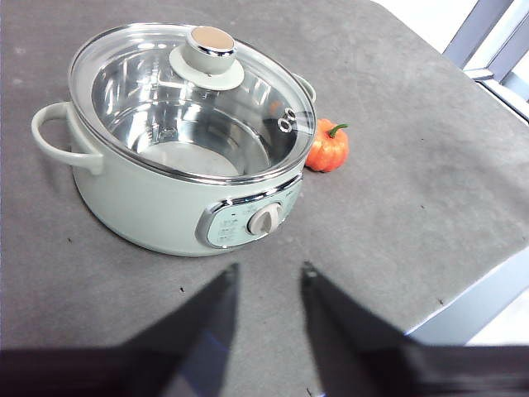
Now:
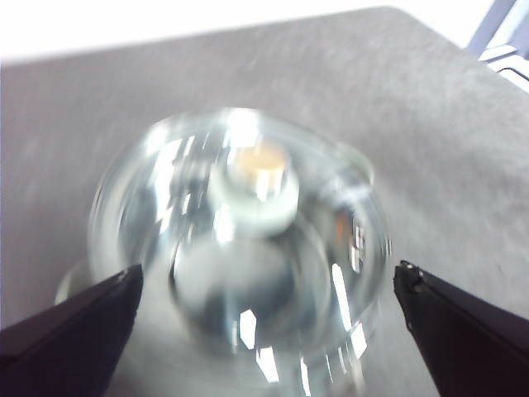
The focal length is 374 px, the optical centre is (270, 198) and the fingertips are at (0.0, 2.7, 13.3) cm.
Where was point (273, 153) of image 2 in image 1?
[223, 36]
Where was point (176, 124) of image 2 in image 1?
[149, 24]
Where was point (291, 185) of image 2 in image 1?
[235, 67]
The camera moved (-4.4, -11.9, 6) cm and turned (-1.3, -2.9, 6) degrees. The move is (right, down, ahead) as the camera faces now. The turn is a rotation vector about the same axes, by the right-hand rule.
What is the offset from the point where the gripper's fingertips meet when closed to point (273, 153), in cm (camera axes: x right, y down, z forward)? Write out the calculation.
In image 1: (223, 36)
Lens distortion: small
Without the rotation = (223, 36) rotated by (1.3, 2.9, -6) degrees = (225, 32)
Shift in y = 32 − 153 = -121 px
Pixels from centre = 32 − 198 = -166 px
Depth = (focal length × move down − pixels from centre × move ahead) / shift = (374 × (-11.9) − (-166) × 6) / (-121) = (-4450.6 − (-996)) / (-121) = -3454.6 / (-121) = 28.6 cm
Right of the camera = (x − centre x) × depth / focal length = (273 − 270) × 28.6 / 374 = 0.2 cm
Down from the camera = (y − centre y) × depth / focal length = (153 − 198) × 28.6 / 374 = -3.4 cm
From the fingertips = (right, down, depth) − fingertips = (0.2, -3.4, 28.6) − (0.0, 2.7, 13.3) = (0.2, -6.1, 15.3) cm
If I closed now, would that point be between the fingertips? no
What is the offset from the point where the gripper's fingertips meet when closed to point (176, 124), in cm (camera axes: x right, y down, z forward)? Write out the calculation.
In image 1: (149, 24)
Lens distortion: small
Without the rotation = (149, 24) rotated by (1.3, 2.9, -6) degrees = (151, 29)
Shift in y = 29 − 124 = -95 px
Pixels from centre = 29 − 198 = -169 px
Depth = (focal length × move down − pixels from centre × move ahead) / shift = (374 × (-11.9) − (-169) × 6) / (-95) = (-4450.6 − (-1014)) / (-95) = -3436.6 / (-95) = 36.2 cm
Right of the camera = (x − centre x) × depth / focal length = (176 − 270) × 36.2 / 374 = -9.1 cm
Down from the camera = (y − centre y) × depth / focal length = (124 − 198) × 36.2 / 374 = -7.2 cm
From the fingertips = (right, down, depth) − fingertips = (-9.1, -7.2, 36.2) − (0.0, 2.7, 13.3) = (-9.1, -9.9, 22.9) cm
If I closed now, would that point be between the fingertips? no
